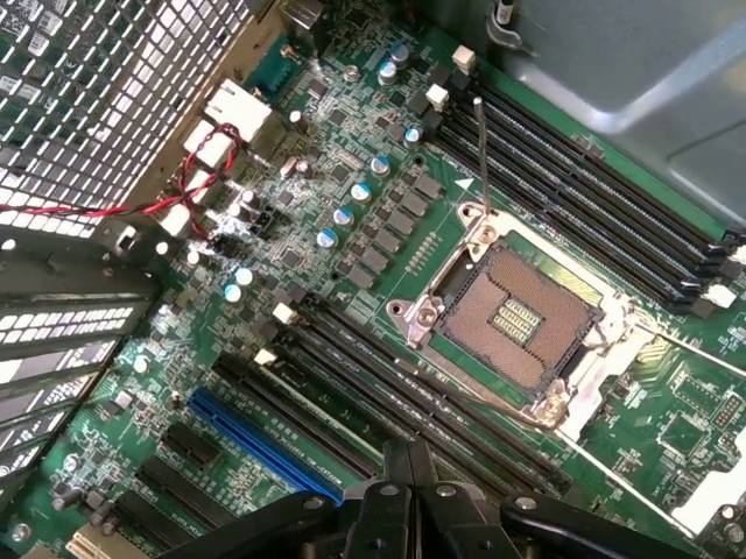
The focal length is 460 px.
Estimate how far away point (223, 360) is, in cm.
20.7
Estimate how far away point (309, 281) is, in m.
0.22
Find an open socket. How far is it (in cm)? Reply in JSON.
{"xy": [519, 320], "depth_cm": 21.1}
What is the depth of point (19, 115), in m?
0.12
